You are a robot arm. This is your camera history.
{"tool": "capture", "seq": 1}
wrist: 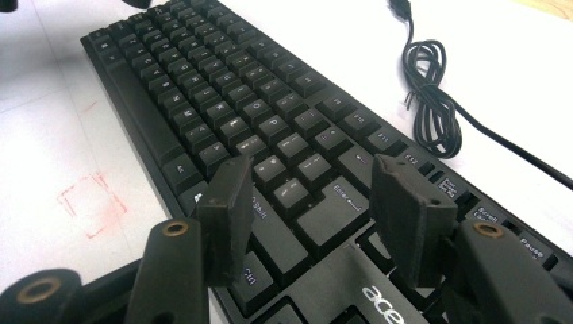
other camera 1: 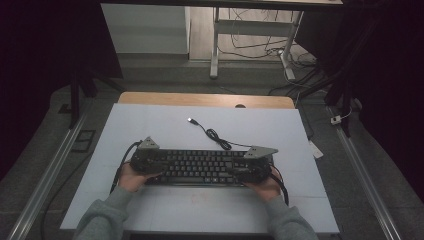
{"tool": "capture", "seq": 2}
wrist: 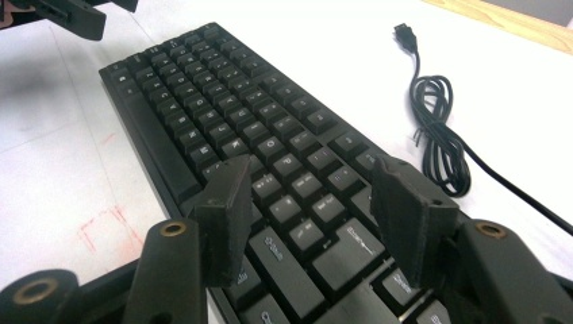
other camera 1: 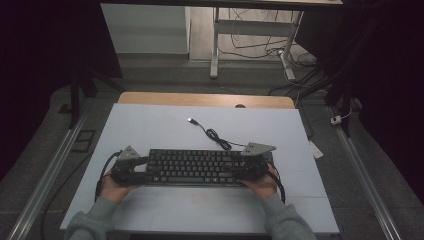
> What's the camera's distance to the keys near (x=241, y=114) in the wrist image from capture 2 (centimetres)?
21.2 centimetres from the camera.
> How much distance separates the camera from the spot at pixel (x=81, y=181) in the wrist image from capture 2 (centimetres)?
The spot at pixel (x=81, y=181) in the wrist image from capture 2 sits about 20.9 centimetres away.
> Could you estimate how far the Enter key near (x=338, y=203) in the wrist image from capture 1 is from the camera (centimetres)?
Its depth is about 14.0 centimetres.
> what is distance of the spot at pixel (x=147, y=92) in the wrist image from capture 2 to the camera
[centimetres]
24.1 centimetres from the camera.
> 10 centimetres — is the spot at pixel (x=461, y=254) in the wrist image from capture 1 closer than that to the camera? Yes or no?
Yes
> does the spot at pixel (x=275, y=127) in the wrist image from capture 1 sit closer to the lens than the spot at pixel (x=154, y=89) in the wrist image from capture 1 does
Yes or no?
Yes
